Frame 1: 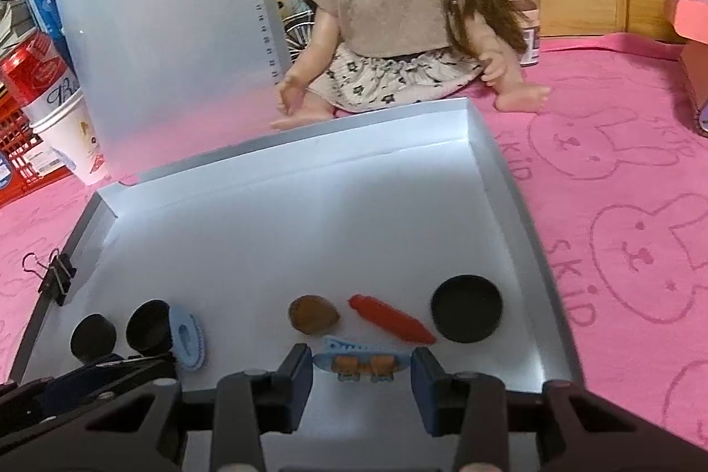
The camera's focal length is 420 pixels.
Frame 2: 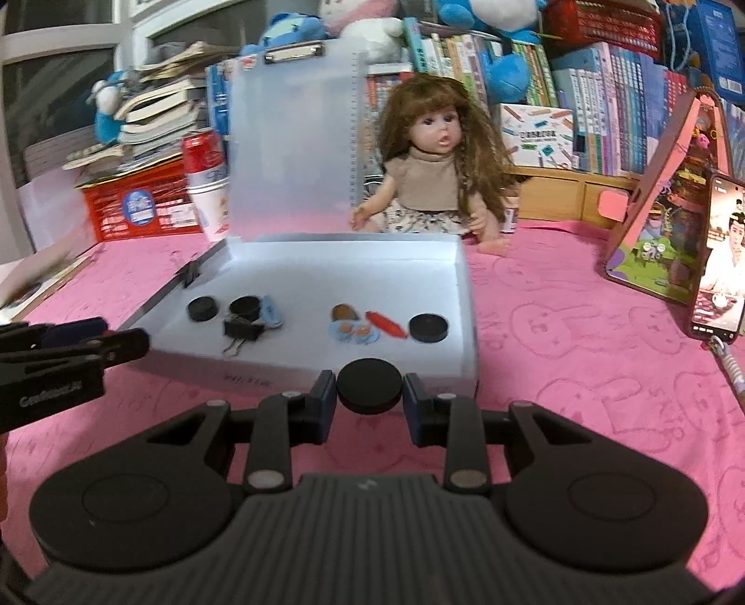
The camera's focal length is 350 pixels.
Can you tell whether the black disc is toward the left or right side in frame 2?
left
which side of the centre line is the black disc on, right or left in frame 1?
right
